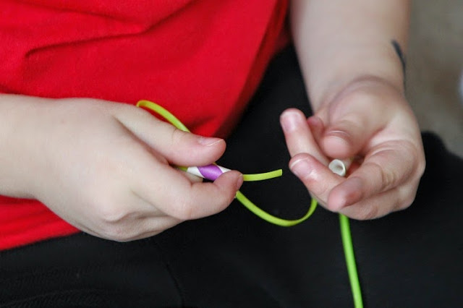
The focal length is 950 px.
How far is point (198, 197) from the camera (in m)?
0.364
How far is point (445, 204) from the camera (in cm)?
45.5
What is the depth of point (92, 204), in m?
0.376
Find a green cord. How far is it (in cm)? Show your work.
Position in the image: (275, 219)
Edges: (143, 100), (362, 304)
Apparent size = √((362 - 143)² + (304 - 100)²) = 299 px
Real size ≈ 13.5 cm
Depth = focal length × real size / apparent size = 950 × 13.5 / 299 = 42.9 cm
